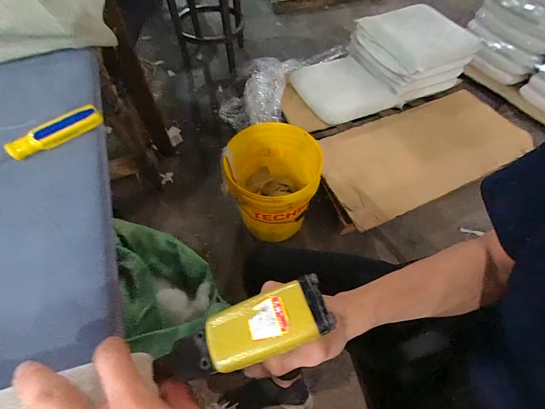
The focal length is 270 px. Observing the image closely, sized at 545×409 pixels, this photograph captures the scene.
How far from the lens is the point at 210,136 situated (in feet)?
4.749

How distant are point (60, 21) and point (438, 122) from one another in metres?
1.545

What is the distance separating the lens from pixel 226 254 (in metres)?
1.117

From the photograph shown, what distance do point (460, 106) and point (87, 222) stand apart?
1779 mm

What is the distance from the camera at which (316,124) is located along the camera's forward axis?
141.2 centimetres

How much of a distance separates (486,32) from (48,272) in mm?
2413

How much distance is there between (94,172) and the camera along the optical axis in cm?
34.0

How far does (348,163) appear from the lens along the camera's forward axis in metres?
1.326

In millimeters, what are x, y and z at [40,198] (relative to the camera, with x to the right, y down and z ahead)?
(-264, -7, 312)

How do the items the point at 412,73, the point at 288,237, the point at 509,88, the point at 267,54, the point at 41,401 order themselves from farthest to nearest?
the point at 267,54
the point at 509,88
the point at 412,73
the point at 288,237
the point at 41,401

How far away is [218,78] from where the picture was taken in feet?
6.373

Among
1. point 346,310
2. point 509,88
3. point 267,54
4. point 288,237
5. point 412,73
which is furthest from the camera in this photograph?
point 267,54

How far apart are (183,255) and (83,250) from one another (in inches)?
9.97

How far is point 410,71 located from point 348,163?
0.529 meters

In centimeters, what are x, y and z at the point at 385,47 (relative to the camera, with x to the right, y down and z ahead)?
(64.2, -89.1, 155.3)

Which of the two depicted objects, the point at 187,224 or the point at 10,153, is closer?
the point at 10,153

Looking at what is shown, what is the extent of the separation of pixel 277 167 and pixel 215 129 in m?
0.537

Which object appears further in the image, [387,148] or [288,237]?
[387,148]

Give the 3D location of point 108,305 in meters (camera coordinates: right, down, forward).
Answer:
(-0.158, 0.098, 0.264)

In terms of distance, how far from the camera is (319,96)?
145.6 cm

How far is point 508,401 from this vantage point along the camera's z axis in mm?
295

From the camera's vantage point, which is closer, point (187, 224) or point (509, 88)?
point (187, 224)

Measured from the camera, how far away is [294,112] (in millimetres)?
1388
